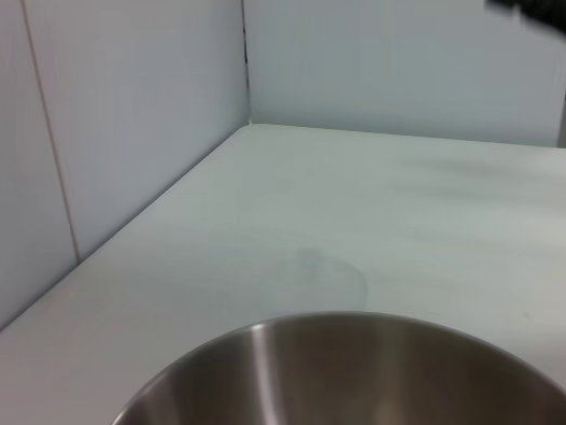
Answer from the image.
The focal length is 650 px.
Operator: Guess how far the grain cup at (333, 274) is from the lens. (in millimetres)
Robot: 553
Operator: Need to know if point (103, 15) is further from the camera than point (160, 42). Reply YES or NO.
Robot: NO
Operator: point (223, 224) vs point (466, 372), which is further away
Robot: point (223, 224)
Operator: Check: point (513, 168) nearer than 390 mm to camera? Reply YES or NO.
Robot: NO
